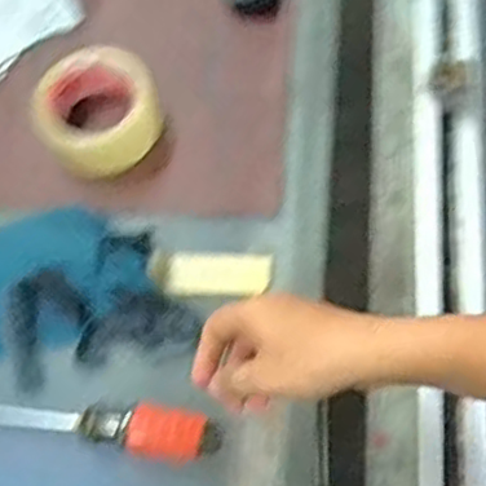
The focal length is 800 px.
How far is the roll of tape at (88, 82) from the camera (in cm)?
69.5
